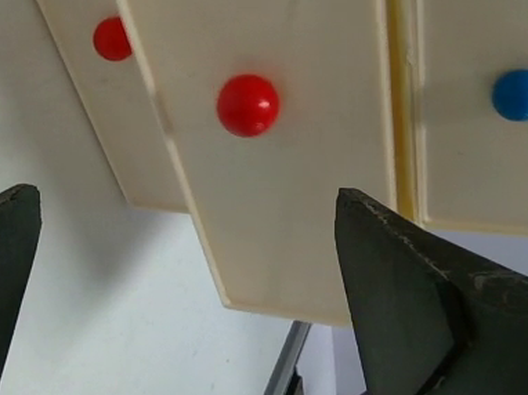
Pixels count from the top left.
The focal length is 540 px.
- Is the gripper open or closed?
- The gripper is open.
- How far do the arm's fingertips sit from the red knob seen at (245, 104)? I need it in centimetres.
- 3.5 cm
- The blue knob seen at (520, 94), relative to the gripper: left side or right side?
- right
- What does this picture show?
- A close view between dark gripper fingers of pale panels with round red and blue knobs, against a light surface.
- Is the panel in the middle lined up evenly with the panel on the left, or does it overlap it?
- It overlaps it
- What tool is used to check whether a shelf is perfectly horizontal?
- A spirit level
